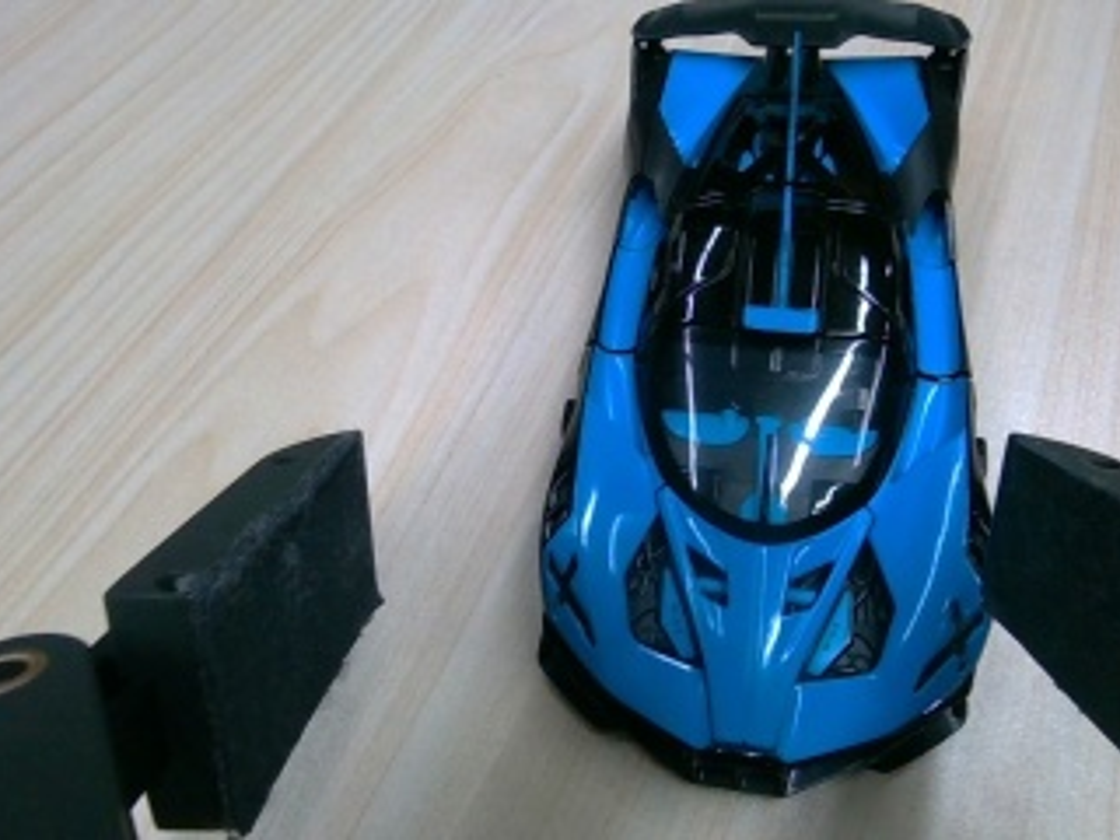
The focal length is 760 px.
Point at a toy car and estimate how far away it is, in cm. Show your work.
Position in the image: (764, 631)
Edge pixels: (579, 397), (971, 397)
Span in the image = 971 - 579 = 392 px
True span: about 5.9 cm
Depth = focal length * true span / span in the image = 760 * 5.9 / 392 = 11.4 cm
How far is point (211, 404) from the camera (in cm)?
16.1
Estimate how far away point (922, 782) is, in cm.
11.5
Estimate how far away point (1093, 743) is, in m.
0.12
